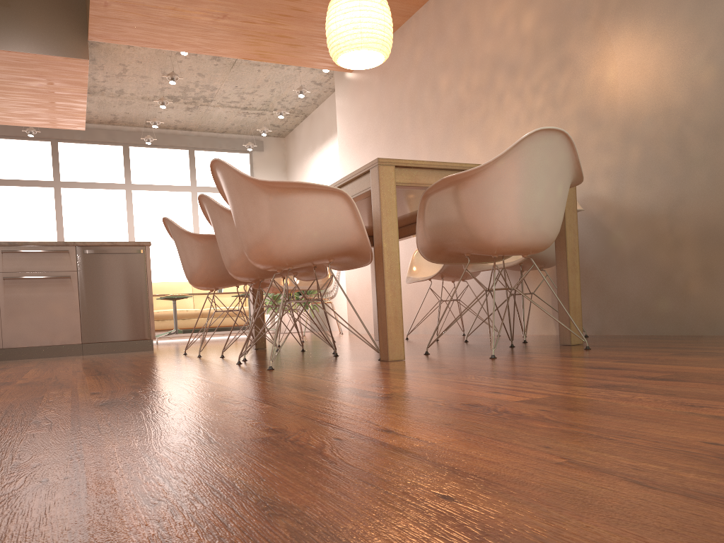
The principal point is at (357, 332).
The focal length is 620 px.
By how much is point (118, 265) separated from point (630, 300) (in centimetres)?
379

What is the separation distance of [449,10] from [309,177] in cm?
525

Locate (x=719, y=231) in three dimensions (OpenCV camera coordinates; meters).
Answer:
(1.75, -0.49, 3.01)

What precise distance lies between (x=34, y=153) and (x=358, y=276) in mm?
5835

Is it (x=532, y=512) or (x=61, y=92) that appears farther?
(x=61, y=92)

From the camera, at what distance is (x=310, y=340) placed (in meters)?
5.57

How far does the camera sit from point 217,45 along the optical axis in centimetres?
584

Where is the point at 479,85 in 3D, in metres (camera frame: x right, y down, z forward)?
(0.91, -1.84, 4.65)

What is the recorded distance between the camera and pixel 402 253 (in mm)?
5876

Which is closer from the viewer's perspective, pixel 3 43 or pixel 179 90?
pixel 3 43

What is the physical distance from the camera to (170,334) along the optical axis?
24.4 ft

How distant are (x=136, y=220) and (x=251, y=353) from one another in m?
7.02

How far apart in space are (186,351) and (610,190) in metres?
3.03

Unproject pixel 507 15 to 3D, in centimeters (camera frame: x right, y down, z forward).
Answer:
(104, -219, 432)

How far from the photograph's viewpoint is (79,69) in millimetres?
5793

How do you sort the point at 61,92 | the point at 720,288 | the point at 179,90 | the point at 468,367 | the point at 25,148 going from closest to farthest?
the point at 468,367, the point at 720,288, the point at 61,92, the point at 179,90, the point at 25,148

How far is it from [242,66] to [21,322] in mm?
4603

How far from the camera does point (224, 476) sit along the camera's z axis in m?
0.76

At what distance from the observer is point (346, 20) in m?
3.64

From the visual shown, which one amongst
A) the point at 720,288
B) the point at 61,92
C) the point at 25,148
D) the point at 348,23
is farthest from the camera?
the point at 25,148

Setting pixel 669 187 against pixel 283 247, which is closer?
pixel 283 247

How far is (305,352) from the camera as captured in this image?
3.55m

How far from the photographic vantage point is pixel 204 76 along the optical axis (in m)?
8.07
